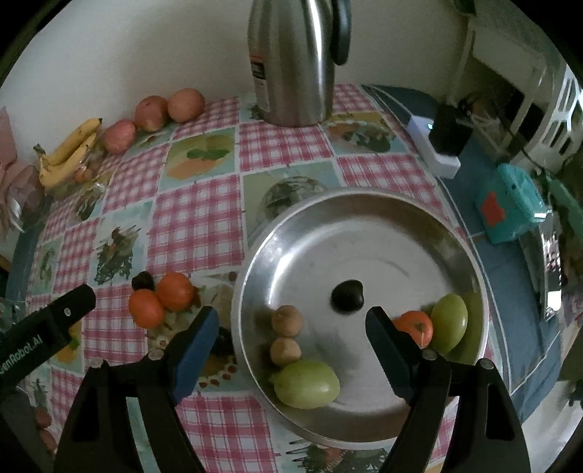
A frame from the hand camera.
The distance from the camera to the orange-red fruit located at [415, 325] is 15.0 cm.
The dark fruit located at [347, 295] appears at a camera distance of 17.6 cm.
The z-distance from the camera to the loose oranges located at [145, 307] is 16.9 cm.
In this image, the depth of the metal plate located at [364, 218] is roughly 21.8 cm.
